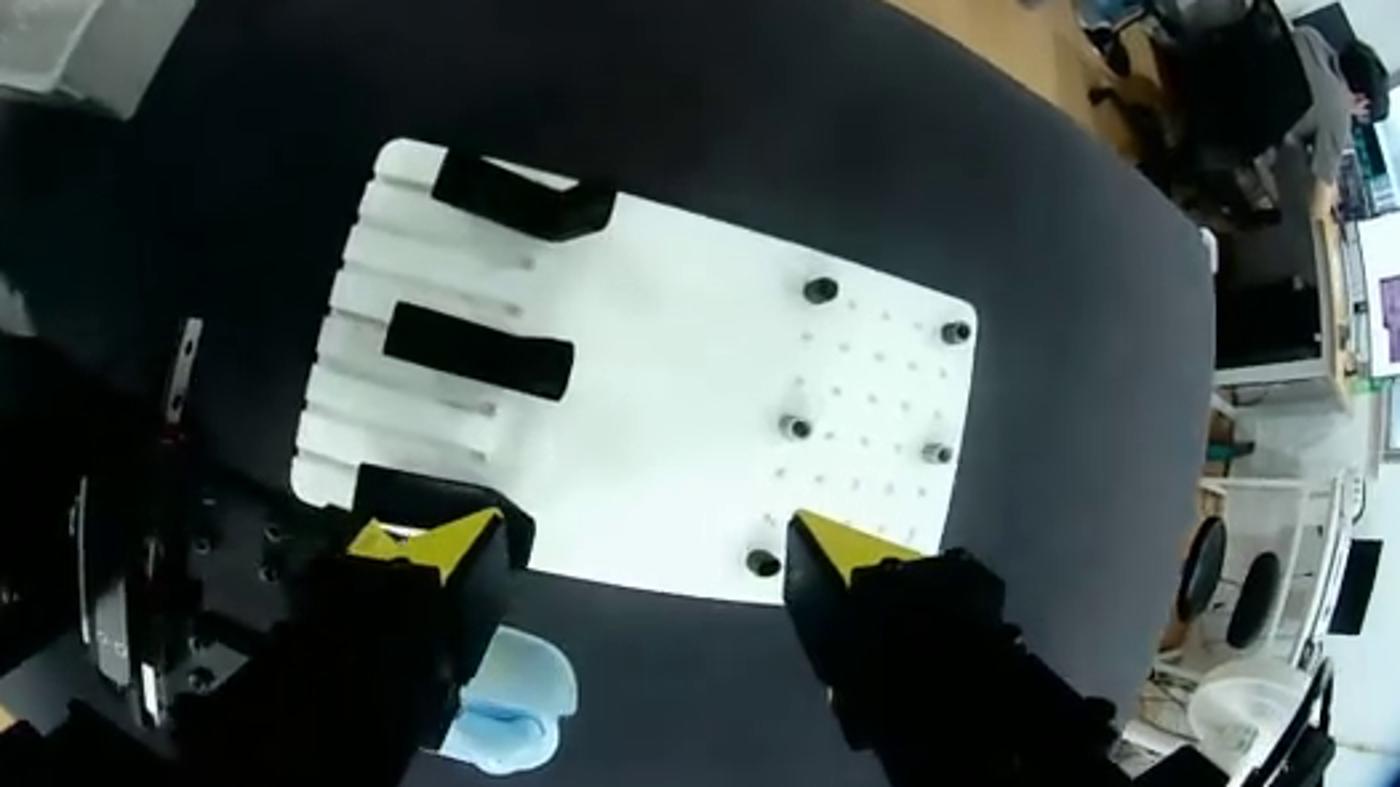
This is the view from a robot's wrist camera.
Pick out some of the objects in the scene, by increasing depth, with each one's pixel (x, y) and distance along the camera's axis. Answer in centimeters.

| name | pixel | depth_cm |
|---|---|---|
| black plastic block | [425, 337] | 18.5 |
| white pegboard tray | [729, 382] | 23.2 |

